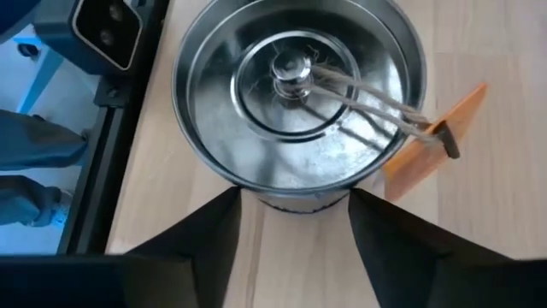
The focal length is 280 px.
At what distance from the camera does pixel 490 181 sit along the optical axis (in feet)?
0.49

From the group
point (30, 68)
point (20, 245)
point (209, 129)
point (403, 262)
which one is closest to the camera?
point (403, 262)

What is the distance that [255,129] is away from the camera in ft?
0.36

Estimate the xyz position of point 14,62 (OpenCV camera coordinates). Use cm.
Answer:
(-111.1, -38.3, 118.3)

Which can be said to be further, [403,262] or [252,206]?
[252,206]

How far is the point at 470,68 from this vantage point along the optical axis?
0.546ft

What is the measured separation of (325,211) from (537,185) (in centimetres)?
11.2

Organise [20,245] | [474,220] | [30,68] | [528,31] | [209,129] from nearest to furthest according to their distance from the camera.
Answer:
1. [209,129]
2. [474,220]
3. [528,31]
4. [20,245]
5. [30,68]

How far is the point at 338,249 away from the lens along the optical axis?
15.0 cm

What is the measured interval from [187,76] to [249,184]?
2.21 inches

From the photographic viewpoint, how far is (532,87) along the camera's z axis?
15.9cm

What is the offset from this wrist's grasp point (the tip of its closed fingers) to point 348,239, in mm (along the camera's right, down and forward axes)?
(31, 29, 41)

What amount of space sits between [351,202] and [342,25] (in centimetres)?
7.4

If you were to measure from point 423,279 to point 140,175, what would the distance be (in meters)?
0.16

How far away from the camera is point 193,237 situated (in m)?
0.07

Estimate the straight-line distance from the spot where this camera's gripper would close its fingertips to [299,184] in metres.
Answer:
0.01

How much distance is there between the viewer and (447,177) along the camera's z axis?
15.2cm

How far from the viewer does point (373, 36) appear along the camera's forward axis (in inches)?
4.49

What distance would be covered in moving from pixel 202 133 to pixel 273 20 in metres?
0.06

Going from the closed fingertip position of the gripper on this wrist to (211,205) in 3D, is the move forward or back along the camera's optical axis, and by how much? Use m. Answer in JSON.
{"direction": "back", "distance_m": 0.024}

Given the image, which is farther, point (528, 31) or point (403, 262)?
point (528, 31)

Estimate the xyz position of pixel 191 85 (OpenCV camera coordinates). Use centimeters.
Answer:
(-3.5, -2.8, 11.8)

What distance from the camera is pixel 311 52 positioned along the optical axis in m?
0.12

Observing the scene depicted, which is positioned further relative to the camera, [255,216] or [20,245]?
[20,245]

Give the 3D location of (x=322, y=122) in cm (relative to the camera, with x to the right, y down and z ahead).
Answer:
(1.9, -1.1, 10.6)

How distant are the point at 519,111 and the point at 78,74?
4.719 ft

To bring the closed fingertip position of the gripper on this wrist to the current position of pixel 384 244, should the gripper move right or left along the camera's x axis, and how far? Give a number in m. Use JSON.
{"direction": "right", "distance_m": 0.022}
